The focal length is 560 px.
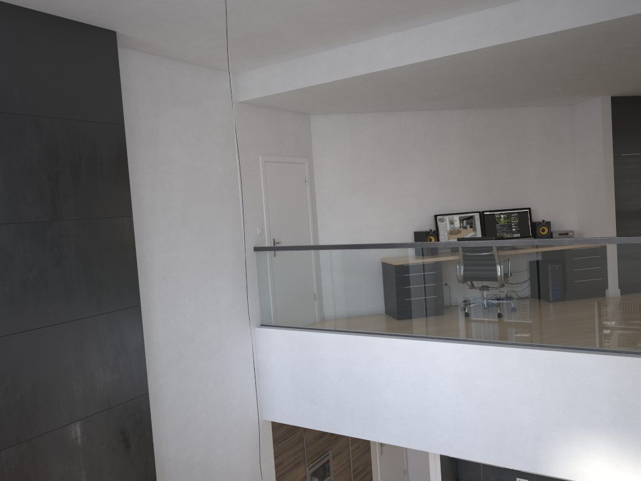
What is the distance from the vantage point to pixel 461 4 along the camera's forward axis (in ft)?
14.3

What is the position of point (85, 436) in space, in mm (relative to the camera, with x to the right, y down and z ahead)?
(-1741, 1453, 4111)

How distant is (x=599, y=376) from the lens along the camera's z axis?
4.30m

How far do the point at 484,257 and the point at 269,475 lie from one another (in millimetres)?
3585

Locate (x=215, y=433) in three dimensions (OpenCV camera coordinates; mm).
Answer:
(-1071, 1965, 5668)

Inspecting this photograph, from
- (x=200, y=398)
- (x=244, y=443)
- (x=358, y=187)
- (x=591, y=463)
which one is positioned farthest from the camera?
(x=358, y=187)

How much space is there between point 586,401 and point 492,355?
782mm

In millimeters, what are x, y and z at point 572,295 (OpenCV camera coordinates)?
(2023, 440, 4457)

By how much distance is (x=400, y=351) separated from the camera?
5.24 meters

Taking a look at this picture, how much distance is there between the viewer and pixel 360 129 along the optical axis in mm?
7378

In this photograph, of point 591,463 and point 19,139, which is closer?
point 19,139

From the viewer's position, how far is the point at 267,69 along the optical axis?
5.81m

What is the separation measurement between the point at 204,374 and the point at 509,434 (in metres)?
2.91

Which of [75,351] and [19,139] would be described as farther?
[75,351]

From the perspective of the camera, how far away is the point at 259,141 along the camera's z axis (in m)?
6.37

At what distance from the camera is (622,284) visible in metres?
4.25

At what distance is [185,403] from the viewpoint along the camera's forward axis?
5345mm

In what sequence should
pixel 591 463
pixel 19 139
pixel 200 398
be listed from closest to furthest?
pixel 19 139
pixel 591 463
pixel 200 398

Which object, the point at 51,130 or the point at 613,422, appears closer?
the point at 51,130

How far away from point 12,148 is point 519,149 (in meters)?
6.43

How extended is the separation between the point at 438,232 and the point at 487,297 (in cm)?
270

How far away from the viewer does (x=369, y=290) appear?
5484 millimetres

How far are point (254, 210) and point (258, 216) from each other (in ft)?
0.31
